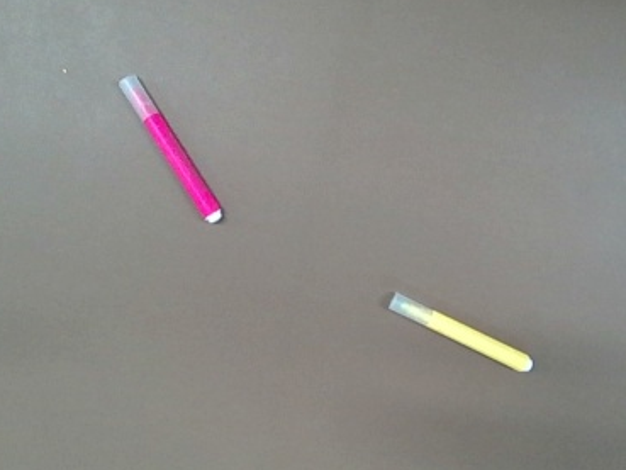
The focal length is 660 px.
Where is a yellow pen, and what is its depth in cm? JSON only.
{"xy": [406, 306], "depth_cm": 55.8}
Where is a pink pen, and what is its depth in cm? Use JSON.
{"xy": [131, 85], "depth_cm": 52.6}
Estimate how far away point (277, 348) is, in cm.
56.4
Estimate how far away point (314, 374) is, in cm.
56.8
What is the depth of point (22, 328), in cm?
55.8
